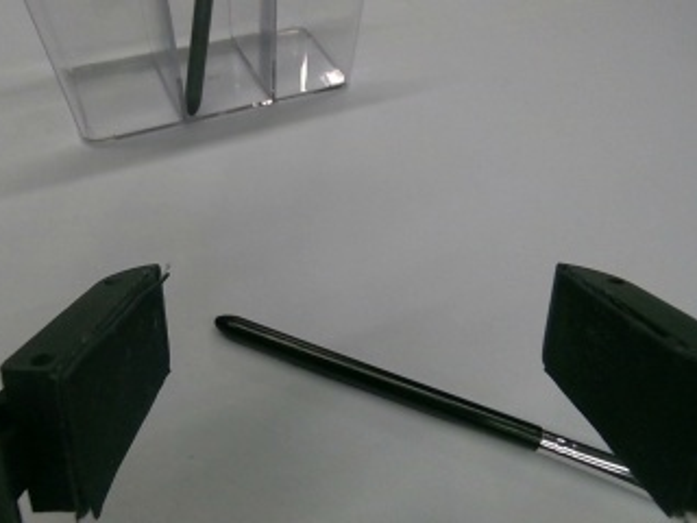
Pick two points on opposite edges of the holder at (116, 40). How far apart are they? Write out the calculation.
Real span ≈ 12.5 cm
Edges: (55, 70), (349, 70)
Span in pixels = 349 - 55 = 294 px
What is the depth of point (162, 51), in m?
0.18
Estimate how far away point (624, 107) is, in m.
0.24
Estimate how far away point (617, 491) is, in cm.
13.1
